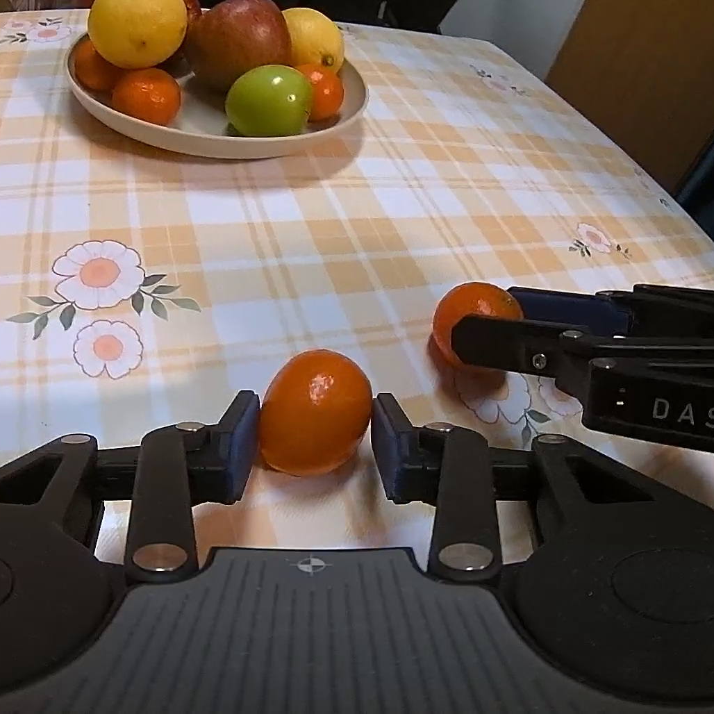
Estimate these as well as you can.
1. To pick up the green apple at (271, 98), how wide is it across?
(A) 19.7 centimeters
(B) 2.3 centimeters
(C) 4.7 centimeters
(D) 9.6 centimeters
(C)
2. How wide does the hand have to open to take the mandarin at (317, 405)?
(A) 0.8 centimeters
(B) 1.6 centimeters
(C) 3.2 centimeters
(C)
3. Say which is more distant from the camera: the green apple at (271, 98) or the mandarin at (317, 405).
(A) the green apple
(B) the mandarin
(A)
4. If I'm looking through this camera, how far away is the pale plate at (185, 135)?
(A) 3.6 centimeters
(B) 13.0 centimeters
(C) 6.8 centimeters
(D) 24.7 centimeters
(D)
